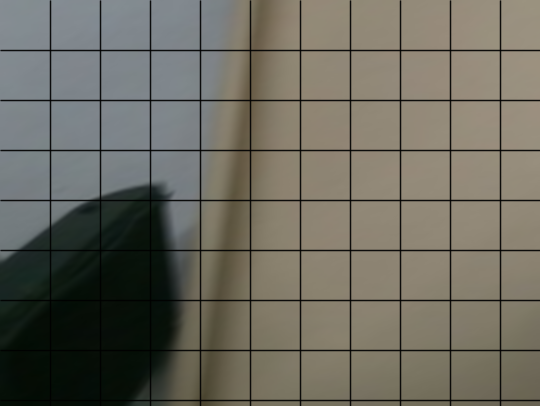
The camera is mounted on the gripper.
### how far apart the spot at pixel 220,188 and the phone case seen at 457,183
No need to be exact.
42 mm or so.

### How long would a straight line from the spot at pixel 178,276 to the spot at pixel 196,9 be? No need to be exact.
Approximately 56 mm.

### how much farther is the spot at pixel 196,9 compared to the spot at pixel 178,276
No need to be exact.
My estimate is 27 mm.

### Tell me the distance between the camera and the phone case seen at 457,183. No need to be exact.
The phone case seen at 457,183 sits about 104 mm away.

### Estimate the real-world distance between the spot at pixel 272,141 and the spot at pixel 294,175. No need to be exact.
~8 mm

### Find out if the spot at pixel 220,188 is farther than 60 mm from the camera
Yes

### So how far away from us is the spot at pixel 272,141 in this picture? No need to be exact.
The camera is 112 mm from the spot at pixel 272,141.

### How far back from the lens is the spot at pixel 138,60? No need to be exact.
About 121 mm.

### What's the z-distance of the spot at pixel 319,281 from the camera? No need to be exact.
Looks like 103 mm.

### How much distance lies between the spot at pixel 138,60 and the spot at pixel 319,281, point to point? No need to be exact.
About 55 mm.

